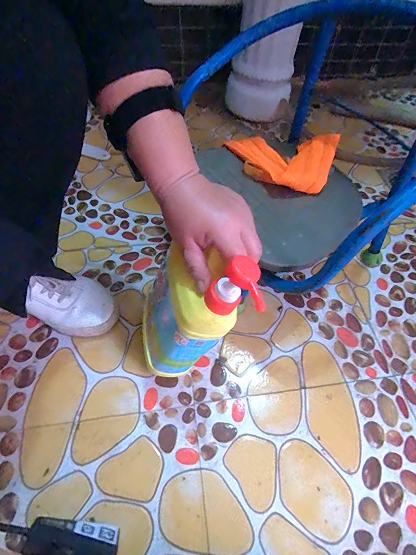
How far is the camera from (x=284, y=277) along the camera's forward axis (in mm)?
378

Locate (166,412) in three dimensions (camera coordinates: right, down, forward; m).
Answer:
(-0.057, 0.184, 0.414)

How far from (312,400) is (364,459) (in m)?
0.089

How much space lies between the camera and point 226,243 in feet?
0.917

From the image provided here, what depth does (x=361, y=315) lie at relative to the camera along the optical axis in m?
0.505

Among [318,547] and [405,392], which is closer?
[318,547]

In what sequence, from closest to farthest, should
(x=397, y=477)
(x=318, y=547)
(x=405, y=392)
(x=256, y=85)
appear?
(x=318, y=547), (x=397, y=477), (x=405, y=392), (x=256, y=85)

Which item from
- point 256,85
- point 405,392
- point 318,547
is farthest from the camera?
point 256,85

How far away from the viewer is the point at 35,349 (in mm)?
458

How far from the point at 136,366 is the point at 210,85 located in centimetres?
75.9

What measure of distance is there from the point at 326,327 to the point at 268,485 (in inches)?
9.58

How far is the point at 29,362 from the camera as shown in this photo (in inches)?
17.48

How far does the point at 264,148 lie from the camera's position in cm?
49.9

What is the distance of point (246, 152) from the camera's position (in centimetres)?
49.2

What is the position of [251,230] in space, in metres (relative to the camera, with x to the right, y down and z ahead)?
(0.043, -0.046, 0.296)

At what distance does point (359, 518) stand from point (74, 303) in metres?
0.456

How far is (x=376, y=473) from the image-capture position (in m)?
0.378

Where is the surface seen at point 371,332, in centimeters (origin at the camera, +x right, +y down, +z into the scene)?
(26.7, 8.9, 48.9)

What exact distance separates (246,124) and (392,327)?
2.047 feet

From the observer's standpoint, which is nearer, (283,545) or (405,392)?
(283,545)

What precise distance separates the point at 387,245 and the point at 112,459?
0.595 m

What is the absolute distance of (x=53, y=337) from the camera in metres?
0.472

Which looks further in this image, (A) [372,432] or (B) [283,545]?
(A) [372,432]
